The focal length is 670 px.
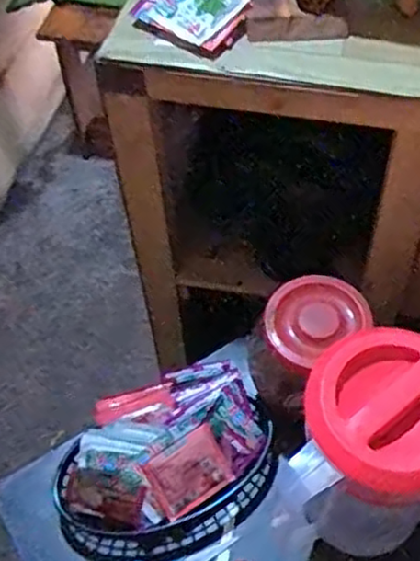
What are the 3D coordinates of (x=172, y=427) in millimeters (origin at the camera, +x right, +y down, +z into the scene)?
(-35, 142, 665)

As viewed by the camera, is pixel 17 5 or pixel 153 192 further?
pixel 17 5

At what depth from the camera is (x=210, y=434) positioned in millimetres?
661

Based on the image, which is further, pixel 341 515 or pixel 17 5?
pixel 17 5

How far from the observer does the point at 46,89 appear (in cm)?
192.0

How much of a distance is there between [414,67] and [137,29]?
10.18 inches

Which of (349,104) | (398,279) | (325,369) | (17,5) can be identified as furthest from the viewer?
(17,5)

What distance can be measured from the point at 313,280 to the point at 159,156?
0.235m

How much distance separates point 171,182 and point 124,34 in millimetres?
199

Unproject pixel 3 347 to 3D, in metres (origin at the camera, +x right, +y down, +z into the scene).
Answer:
(-0.462, 0.149, 1.584)

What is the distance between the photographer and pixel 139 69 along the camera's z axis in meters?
0.635

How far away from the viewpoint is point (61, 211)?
1.767m

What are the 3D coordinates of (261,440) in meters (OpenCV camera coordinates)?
(0.053, 0.161, 0.686)

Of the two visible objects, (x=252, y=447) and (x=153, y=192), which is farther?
(x=153, y=192)

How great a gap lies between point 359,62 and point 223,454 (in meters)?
0.397

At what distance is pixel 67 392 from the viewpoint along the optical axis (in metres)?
1.547

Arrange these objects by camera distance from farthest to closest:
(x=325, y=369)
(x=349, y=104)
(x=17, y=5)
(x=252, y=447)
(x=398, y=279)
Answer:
1. (x=17, y=5)
2. (x=398, y=279)
3. (x=252, y=447)
4. (x=349, y=104)
5. (x=325, y=369)

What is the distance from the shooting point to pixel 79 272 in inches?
66.14

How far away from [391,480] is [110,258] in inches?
50.70

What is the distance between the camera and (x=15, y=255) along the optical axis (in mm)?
1694

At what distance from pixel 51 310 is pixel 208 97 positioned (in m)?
1.082

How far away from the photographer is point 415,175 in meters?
0.653

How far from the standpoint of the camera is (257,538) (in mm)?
644
